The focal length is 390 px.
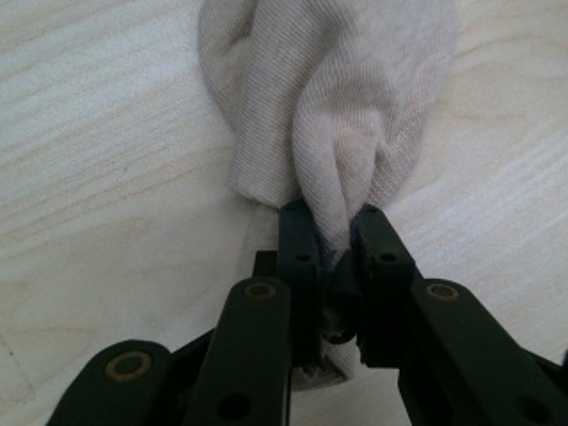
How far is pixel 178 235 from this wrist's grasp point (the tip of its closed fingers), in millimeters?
44

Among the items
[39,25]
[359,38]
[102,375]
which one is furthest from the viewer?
[39,25]

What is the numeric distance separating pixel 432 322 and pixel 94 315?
0.094 metres

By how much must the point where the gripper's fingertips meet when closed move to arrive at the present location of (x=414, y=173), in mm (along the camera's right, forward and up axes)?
(26, 3, 18)

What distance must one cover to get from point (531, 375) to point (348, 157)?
0.182 feet

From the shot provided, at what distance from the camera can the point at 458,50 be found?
113 mm

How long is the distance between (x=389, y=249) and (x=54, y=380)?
0.341 ft

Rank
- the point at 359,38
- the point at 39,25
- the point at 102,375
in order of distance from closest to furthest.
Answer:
the point at 102,375, the point at 359,38, the point at 39,25

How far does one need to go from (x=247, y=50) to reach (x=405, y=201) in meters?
0.063

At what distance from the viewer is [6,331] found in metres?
0.111

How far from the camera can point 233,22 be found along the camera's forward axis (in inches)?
3.90

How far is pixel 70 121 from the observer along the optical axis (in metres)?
0.109

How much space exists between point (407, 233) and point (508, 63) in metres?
0.061

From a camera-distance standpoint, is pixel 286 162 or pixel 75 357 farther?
pixel 75 357

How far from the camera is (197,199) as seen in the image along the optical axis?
11.3cm

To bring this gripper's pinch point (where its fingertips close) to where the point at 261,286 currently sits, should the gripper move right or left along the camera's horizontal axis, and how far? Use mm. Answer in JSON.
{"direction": "left", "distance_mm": 17}

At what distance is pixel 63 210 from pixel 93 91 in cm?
3.5

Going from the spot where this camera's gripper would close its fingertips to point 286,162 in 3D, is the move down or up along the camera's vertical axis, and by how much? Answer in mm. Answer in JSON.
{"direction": "up", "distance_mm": 18}

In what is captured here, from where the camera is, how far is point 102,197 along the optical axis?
0.111 m

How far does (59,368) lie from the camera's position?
0.113 meters

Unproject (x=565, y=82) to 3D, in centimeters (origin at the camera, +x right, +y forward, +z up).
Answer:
(8.8, 11.7, 4.1)

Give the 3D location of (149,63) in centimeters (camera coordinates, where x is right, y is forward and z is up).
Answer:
(-3.8, 10.9, 4.3)

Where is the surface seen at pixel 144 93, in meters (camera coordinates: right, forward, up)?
(-0.040, 0.110, 0.034)

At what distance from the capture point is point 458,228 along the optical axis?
118 mm

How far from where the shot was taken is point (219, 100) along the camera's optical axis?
111 mm

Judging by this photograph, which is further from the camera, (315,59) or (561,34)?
(561,34)
